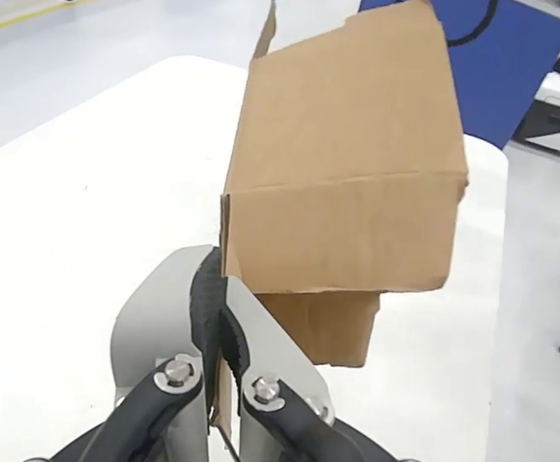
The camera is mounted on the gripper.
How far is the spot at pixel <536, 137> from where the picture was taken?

The camera sees the spot at pixel <536, 137> at a depth of 230.2 cm.

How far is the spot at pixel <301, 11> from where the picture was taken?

The camera sees the spot at pixel <301, 11> at a depth of 363.9 cm.

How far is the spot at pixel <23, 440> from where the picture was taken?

The camera sees the spot at pixel <23, 440> at a depth of 22.6 cm.

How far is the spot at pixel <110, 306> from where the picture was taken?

The camera sees the spot at pixel <110, 306> at a depth of 32.2 cm.

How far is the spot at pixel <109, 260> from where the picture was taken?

The camera sees the spot at pixel <109, 260> at a depth of 36.2 cm.

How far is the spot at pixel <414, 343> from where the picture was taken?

The camera sees the spot at pixel <414, 343> at a depth of 35.6 cm.

